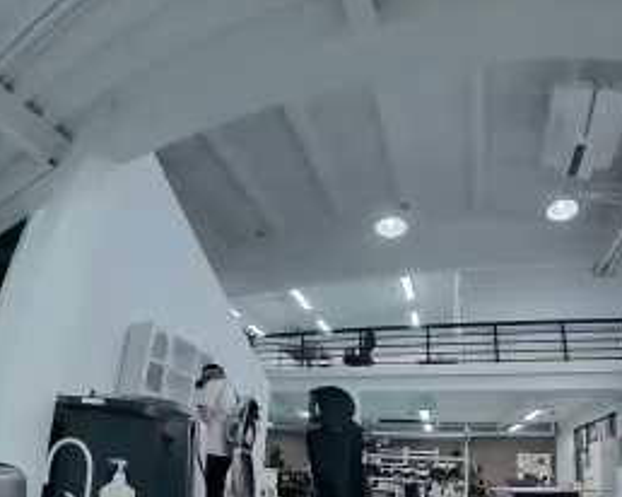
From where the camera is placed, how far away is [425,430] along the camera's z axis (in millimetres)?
6141

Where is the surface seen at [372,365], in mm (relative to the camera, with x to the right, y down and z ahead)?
(1144, 2071, 6326)

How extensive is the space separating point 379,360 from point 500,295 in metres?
2.629

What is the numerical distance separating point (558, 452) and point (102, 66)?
862.6 centimetres

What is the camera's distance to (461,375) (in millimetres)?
5772

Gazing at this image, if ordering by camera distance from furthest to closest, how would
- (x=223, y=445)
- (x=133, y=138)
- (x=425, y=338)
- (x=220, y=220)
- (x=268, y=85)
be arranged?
1. (x=220, y=220)
2. (x=425, y=338)
3. (x=223, y=445)
4. (x=133, y=138)
5. (x=268, y=85)

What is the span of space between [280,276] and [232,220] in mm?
1495

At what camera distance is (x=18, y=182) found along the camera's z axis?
7.007ft

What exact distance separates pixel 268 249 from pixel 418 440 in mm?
4922

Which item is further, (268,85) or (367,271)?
(367,271)

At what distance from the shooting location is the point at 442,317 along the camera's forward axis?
6997 mm

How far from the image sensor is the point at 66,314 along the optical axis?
1.476m

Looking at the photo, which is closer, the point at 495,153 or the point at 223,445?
the point at 223,445

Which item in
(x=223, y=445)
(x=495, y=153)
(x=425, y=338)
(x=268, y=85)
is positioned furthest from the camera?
(x=425, y=338)

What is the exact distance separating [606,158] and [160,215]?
19.276ft

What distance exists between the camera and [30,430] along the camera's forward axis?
3.737ft

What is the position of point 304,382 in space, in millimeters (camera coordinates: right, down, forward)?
(-102, 2497, 6542)

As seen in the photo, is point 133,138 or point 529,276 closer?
point 133,138

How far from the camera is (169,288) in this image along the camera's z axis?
10.995ft

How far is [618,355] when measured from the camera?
201.48 inches

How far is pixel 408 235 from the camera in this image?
7.187m

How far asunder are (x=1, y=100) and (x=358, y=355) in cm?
629.6

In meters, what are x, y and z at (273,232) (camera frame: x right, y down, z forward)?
(-0.788, -0.347, 7.943)
